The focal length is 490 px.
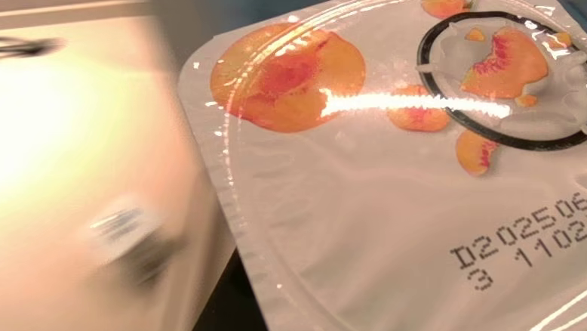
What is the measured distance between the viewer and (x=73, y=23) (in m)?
0.919

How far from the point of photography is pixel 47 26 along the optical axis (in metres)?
0.924

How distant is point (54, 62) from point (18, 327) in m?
0.489

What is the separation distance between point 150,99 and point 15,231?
241 millimetres

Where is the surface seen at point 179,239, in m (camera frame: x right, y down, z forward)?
(-0.107, 0.072, 0.494)

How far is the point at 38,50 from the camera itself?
0.878 metres

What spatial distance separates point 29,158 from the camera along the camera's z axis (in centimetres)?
67.5

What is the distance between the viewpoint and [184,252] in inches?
19.06

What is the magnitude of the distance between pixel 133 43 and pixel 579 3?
68.1 centimetres

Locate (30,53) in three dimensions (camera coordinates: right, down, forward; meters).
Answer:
(-0.425, -0.183, 0.873)

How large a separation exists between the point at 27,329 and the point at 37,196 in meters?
0.183

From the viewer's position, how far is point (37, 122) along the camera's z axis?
2.396ft

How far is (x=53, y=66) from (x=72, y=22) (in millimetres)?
124

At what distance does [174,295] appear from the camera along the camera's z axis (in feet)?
1.482

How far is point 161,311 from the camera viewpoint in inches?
17.34

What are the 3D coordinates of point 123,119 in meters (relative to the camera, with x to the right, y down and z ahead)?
(-0.225, -0.062, 0.701)

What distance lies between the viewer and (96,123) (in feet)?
2.307

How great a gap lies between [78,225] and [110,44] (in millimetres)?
392
